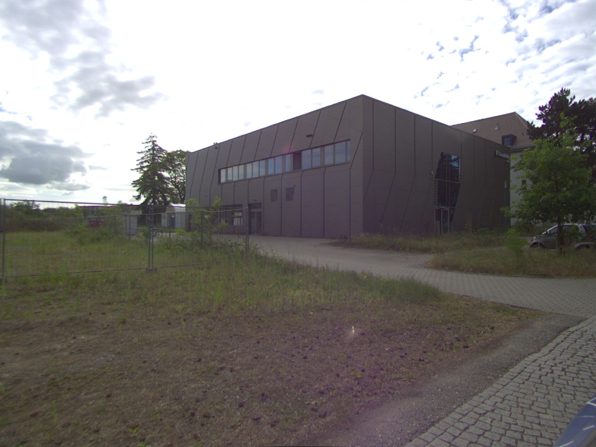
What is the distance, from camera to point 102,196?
32132 millimetres

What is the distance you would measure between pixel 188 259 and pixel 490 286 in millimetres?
9237

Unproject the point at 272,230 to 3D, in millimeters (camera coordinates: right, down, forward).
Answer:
(-2301, 631, 33808)

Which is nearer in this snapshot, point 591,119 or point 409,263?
point 409,263

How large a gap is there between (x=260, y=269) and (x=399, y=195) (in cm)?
2055

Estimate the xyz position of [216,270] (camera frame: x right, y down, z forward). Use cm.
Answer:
(-215, 120, 979)

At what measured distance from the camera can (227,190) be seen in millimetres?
39935

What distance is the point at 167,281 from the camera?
9.04 meters

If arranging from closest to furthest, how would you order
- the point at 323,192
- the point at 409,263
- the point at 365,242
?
the point at 409,263 → the point at 365,242 → the point at 323,192

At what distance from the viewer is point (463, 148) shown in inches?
1392

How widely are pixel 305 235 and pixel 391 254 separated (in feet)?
47.5

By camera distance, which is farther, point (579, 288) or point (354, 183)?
point (354, 183)

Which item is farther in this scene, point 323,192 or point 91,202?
point 323,192

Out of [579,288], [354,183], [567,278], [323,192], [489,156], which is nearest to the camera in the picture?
[579,288]

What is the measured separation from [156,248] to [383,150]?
1784cm

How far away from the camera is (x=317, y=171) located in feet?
96.4

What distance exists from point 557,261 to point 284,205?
2328 cm

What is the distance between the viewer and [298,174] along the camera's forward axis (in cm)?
3089

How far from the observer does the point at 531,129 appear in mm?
48451

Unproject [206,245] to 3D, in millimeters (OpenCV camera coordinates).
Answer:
(-3755, 864, 15164)

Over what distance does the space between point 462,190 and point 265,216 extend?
18.8 m

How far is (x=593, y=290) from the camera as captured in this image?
830 centimetres

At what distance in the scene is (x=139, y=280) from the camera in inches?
363
